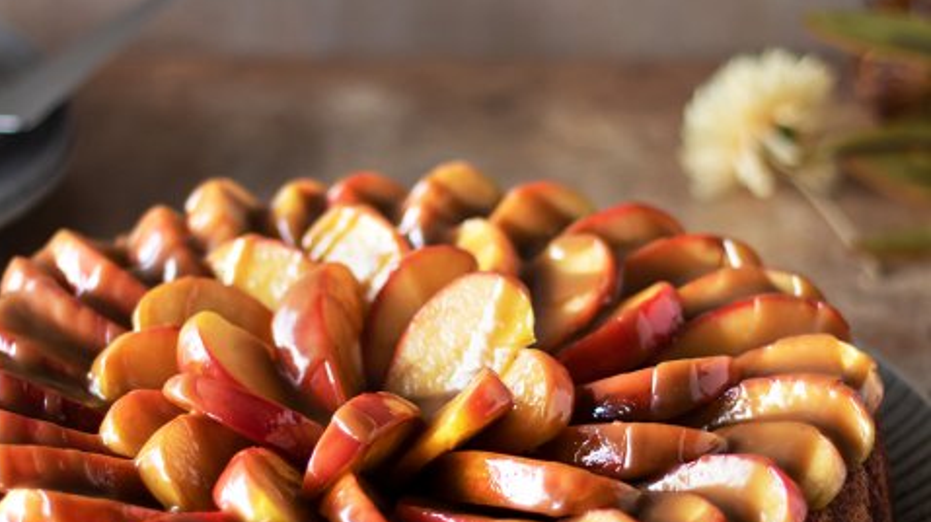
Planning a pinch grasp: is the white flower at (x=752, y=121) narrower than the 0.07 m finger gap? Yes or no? Yes.
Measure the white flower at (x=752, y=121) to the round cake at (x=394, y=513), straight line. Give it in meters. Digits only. 0.363
